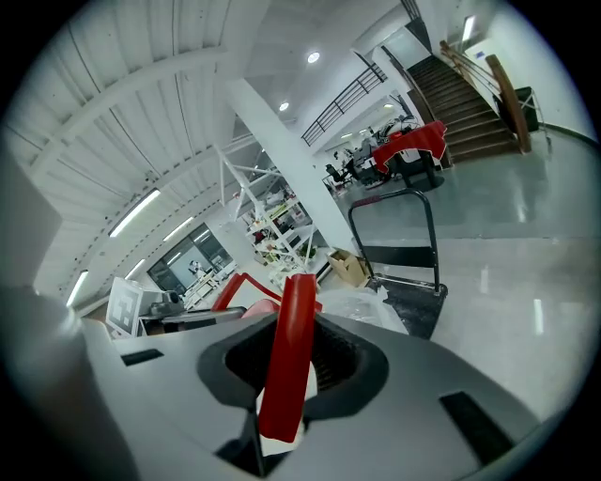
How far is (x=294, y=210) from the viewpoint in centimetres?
342.2

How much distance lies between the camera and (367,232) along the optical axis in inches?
63.64

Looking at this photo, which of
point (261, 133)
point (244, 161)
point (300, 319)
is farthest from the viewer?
point (244, 161)

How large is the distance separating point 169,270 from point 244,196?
5.873m

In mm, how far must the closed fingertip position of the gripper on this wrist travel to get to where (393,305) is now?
1001

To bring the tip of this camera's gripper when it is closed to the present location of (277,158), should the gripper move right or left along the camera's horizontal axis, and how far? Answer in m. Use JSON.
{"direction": "left", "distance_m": 0.206}

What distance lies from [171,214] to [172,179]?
2076 mm

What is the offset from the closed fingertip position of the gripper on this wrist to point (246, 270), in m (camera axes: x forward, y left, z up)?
(4.714, 1.798, -0.876)

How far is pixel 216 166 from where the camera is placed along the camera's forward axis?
10.103ft

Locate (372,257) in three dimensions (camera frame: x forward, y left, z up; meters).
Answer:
(0.947, -0.534, -0.101)

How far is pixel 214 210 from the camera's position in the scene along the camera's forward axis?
5.369 metres

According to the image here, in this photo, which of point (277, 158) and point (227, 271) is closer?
point (277, 158)

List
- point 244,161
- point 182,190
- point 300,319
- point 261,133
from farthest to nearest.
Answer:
point 182,190 > point 244,161 > point 261,133 > point 300,319

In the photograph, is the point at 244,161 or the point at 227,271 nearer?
the point at 244,161

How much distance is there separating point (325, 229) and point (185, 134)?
255.5 cm

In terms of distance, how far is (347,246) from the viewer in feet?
5.400

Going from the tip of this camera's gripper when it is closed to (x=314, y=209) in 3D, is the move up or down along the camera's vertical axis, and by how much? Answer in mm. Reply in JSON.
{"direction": "up", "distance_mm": 427}

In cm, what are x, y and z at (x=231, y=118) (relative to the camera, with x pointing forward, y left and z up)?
(162.7, 100.3, 189.7)

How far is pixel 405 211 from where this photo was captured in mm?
1432

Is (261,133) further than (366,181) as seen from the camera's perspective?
No

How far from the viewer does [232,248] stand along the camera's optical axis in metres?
5.678

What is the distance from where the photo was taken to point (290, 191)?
5.410 ft

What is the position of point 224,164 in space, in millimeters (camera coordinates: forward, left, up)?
(1377, 816, 887)

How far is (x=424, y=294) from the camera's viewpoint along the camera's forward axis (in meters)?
0.692

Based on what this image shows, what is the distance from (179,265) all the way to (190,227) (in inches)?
63.45

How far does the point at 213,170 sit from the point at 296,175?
3.033m

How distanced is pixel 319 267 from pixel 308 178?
106.9cm
